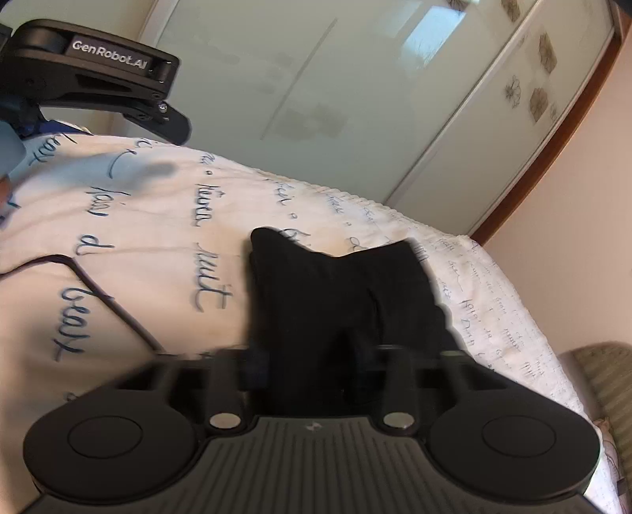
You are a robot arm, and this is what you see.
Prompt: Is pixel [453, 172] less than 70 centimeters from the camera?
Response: No

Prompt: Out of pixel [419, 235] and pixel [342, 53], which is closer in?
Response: pixel [419, 235]

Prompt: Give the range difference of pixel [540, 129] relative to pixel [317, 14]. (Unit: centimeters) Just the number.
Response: 56.4

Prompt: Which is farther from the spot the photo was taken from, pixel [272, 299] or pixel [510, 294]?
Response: pixel [510, 294]

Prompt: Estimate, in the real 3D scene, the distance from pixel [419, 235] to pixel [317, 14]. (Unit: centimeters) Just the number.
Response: 47.9

